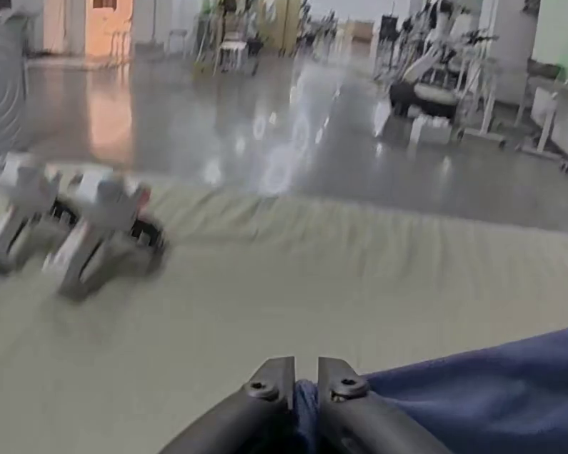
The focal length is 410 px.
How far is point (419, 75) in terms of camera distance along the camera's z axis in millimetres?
3666

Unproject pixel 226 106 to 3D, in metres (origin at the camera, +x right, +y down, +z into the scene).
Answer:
(-0.566, -1.163, 3.802)

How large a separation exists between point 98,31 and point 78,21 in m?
0.44

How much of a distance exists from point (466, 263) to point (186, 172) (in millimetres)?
1867

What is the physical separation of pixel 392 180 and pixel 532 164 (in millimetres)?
1596

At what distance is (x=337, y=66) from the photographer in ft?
20.04

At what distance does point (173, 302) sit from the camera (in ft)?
2.05

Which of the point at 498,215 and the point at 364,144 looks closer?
the point at 498,215

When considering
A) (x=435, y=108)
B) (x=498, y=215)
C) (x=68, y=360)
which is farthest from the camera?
(x=435, y=108)

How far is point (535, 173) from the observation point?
2.84m

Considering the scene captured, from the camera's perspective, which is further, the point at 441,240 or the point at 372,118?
the point at 372,118

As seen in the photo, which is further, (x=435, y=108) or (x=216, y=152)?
(x=435, y=108)

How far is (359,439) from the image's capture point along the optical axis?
0.08 meters

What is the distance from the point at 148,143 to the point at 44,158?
74.4 centimetres

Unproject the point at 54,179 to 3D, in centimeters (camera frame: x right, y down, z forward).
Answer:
(-46.2, -8.6, 73.1)

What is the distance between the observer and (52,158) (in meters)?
2.32

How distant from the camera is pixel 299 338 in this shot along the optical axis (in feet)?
1.90

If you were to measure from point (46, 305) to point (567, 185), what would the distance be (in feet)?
11.02

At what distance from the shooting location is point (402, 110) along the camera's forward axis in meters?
3.73

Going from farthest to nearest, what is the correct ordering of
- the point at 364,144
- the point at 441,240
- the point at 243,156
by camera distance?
the point at 364,144
the point at 243,156
the point at 441,240

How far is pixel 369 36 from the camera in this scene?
20.225 feet

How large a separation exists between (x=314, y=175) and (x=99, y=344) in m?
2.04

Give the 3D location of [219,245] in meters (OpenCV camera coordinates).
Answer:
(-0.124, 0.037, 0.775)
